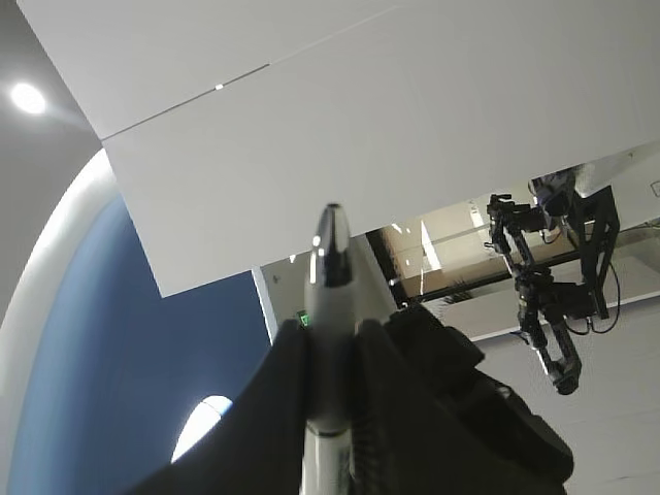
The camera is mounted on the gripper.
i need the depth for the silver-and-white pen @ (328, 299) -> 10.4 cm
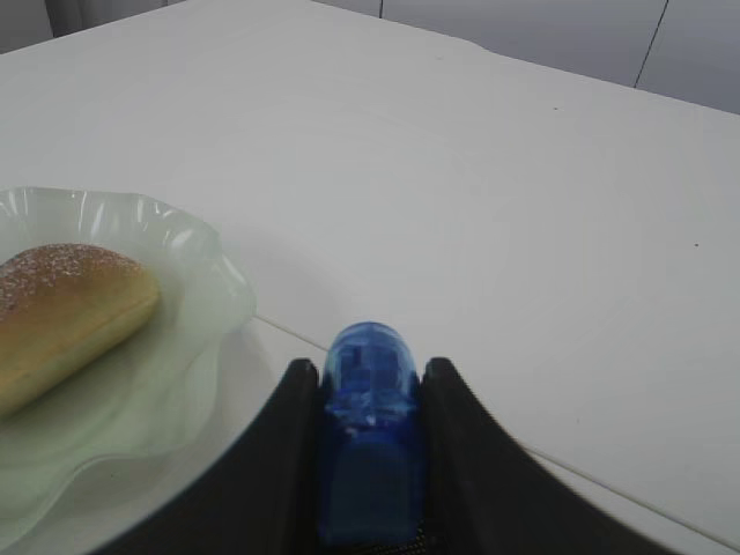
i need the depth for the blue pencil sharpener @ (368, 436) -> 9.5 cm
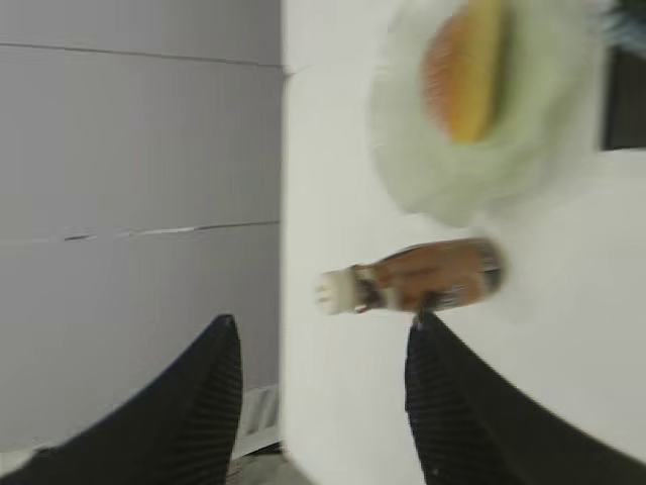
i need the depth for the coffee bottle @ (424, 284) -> 39.1 cm
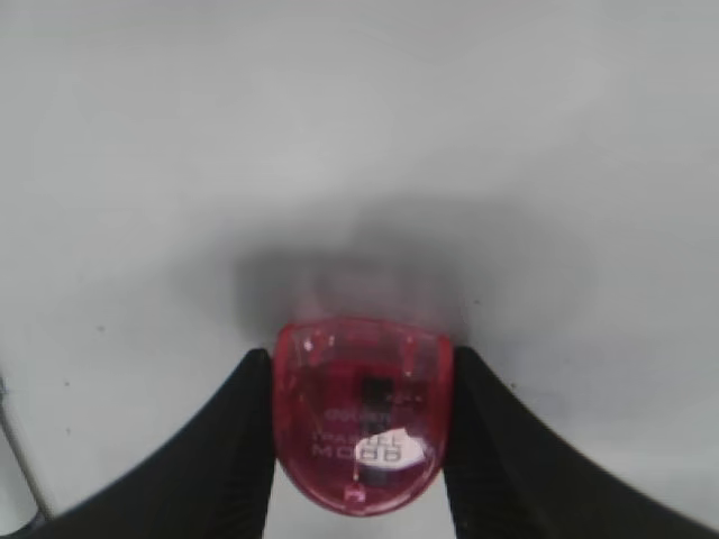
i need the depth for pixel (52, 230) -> 12.4 cm
